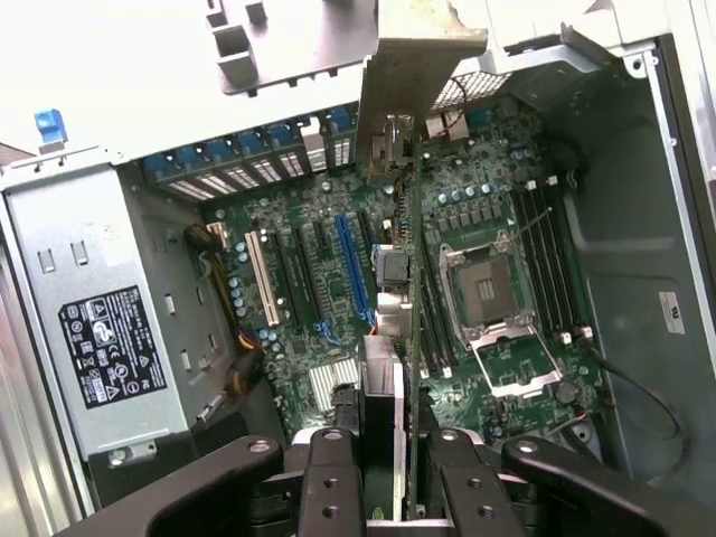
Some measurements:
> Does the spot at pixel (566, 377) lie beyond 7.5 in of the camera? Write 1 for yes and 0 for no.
1
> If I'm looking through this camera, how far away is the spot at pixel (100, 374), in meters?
0.260
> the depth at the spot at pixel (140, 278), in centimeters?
26.0
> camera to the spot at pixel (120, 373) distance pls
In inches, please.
10.3
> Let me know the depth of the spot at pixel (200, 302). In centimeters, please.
35.0
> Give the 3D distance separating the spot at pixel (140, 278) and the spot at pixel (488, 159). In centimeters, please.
31.2
